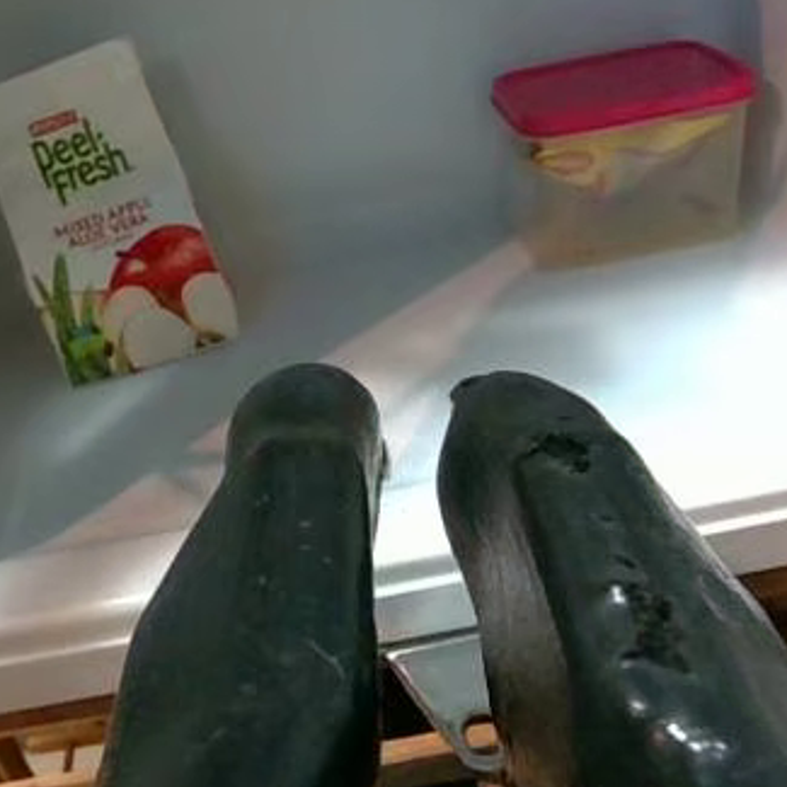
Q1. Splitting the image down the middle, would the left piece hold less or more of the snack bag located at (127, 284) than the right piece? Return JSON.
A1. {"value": "more"}

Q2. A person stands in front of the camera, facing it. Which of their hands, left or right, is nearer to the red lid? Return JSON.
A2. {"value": "left"}

